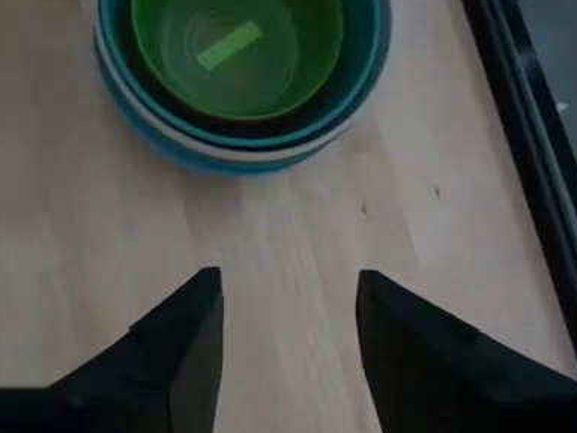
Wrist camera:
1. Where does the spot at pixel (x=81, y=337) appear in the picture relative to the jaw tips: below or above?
below
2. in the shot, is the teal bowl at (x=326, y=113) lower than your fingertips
no
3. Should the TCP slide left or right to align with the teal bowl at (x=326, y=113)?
right
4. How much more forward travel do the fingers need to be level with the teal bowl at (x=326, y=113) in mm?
174
